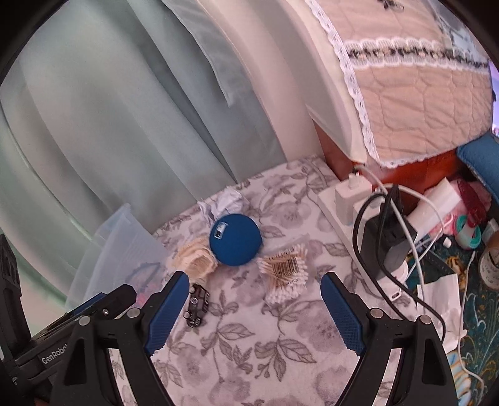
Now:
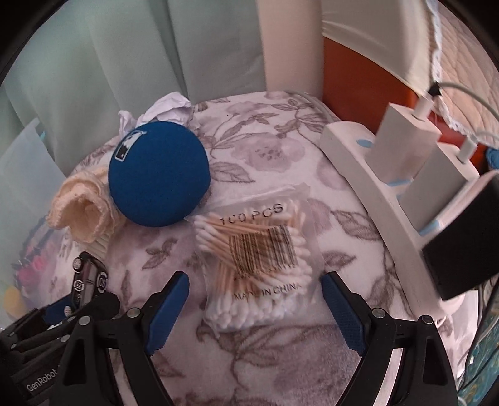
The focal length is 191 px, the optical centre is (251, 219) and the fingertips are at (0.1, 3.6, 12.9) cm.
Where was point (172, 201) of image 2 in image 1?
[246, 253]
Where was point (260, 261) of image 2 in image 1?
[285, 272]
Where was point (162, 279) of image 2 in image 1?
[243, 291]
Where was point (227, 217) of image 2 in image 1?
[271, 256]
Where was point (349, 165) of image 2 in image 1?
[330, 217]
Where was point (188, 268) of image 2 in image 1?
[256, 282]
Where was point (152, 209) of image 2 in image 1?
[236, 257]
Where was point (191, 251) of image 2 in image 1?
[257, 274]
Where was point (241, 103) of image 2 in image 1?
[272, 177]
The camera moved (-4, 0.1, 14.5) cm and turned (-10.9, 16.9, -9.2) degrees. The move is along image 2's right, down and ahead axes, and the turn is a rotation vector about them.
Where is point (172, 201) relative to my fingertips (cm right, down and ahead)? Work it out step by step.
Same point in image 1: (246, 253)
Lens distortion: too large to triangulate
Depth ≈ 11.3 cm
Right of the camera ≈ -5.0 cm
Down from the camera ≈ -1.1 cm
Offset = (right, down, depth) - fingertips = (-5.0, -1.1, 11.3) - (0.1, 3.6, 12.9) = (-5.1, -4.7, -1.6) cm
Between the fingers? no
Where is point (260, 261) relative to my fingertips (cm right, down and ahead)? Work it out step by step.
Same point in image 1: (285, 272)
Lens distortion: small
Corrected for the turn = (285, 272) rotated by (10.9, -16.9, 9.2) degrees = (222, 234)
Parallax in x = 222 - 260 = -38 px
Pixels from centre = 222 - 251 = -29 px
Depth = (focal length * move right - pixels from centre * move ahead) / parallax = (191 * (-4) - (-29) * 14.5) / (-38) = (-764 - (-420.5)) / (-38) = -343.5 / (-38) = 9.0 cm
Right of the camera = (x - centre x) * depth / focal length = (260 - 251) * 9.0 / 191 = 0.4 cm
Down from the camera = (y - centre y) * depth / focal length = (261 - 219) * 9.0 / 191 = 2.0 cm
Offset = (right, down, depth) - fingertips = (0.4, 2.0, 9.0) - (0.1, 3.6, 12.9) = (0.3, -1.6, -3.9) cm
Between the fingers? no
